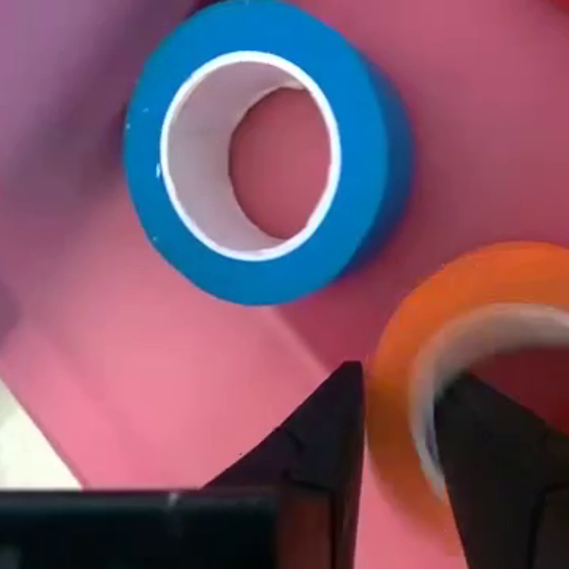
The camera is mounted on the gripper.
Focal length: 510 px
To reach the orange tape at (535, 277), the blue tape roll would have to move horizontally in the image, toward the right.
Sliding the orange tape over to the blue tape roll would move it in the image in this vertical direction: up.
